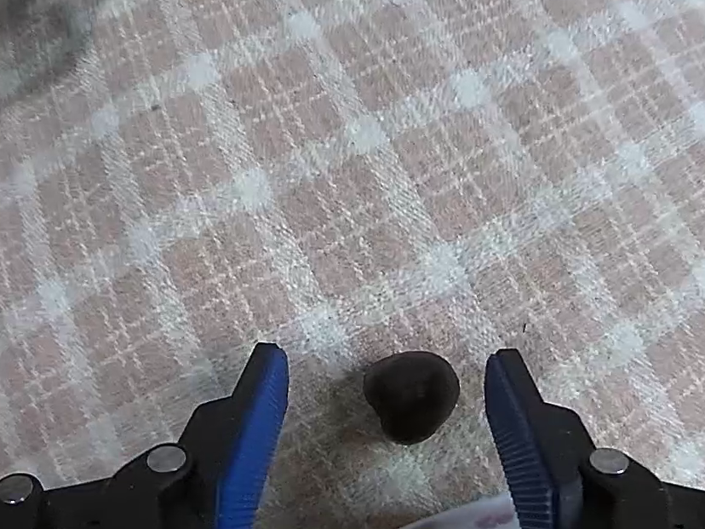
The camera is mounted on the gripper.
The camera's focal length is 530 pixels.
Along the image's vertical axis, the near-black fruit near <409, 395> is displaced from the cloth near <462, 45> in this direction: down.
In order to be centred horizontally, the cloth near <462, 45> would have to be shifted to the left.
